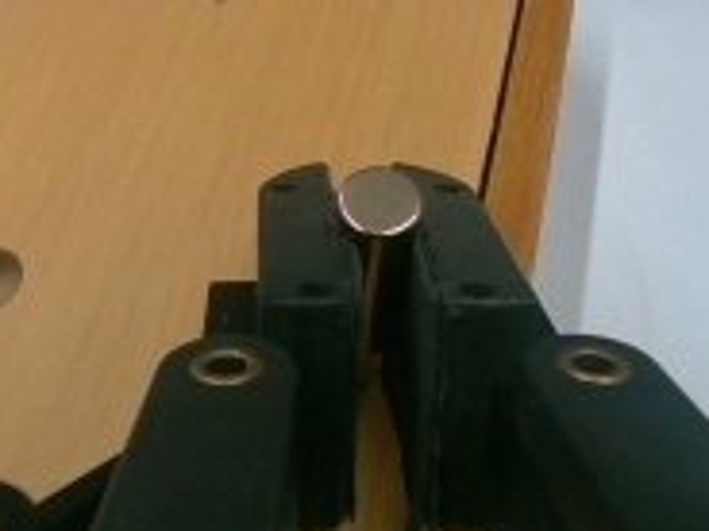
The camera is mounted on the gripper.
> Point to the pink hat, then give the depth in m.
This photo doesn't show any pink hat.
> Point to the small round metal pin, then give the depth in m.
<379, 205>, 0.09 m
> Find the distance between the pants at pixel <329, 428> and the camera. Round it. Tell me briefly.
I don't see any pants in this image.
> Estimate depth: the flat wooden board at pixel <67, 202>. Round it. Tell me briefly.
Around 0.12 m.
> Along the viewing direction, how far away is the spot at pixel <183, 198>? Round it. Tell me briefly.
It's 0.12 m away.
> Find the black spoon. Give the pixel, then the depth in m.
I can't spot any black spoon.
